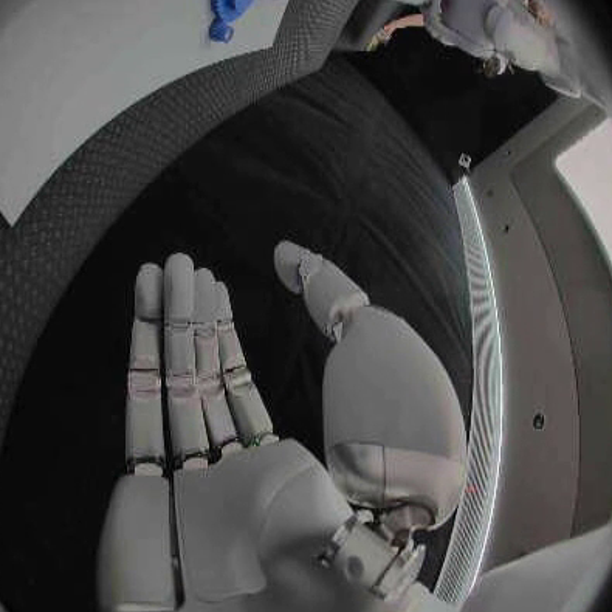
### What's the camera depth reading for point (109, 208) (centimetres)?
15.5

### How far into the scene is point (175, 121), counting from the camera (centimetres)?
18.6

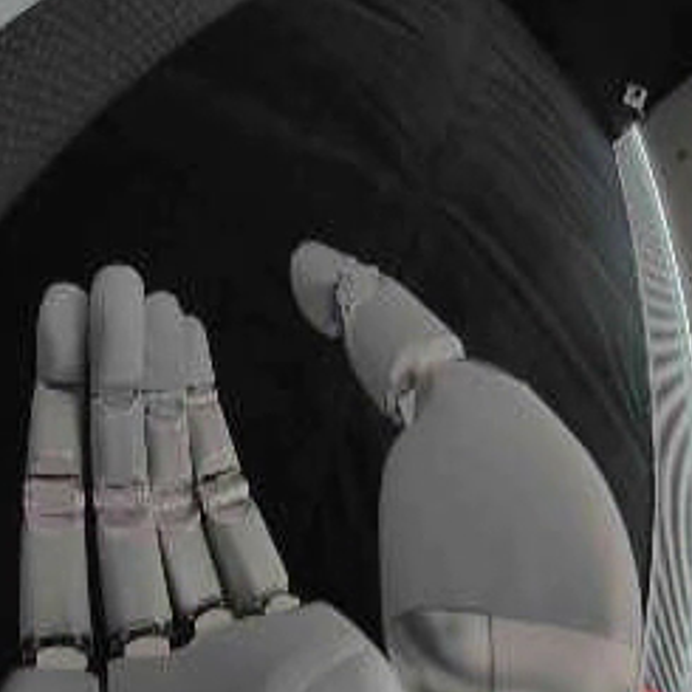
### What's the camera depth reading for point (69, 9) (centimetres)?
14.7

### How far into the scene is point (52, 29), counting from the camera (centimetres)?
14.4

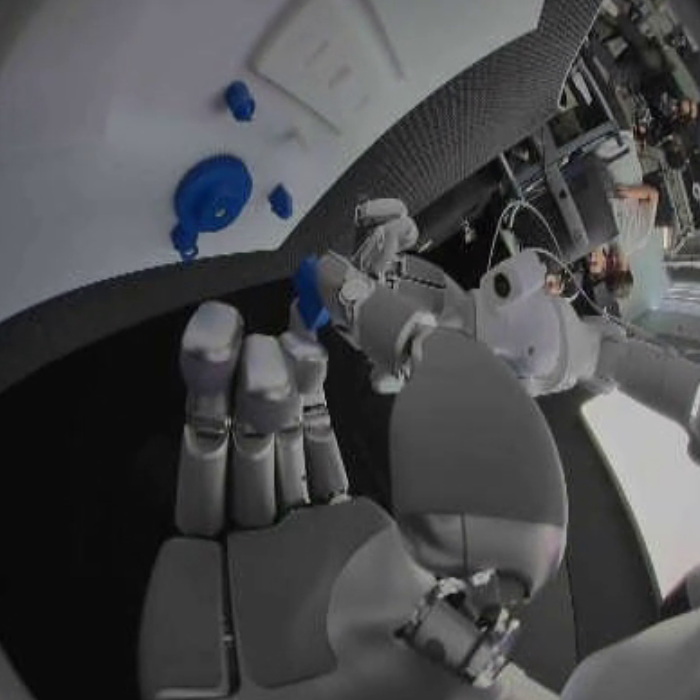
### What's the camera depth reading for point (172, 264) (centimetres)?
19.8

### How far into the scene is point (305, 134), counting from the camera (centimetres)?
16.8

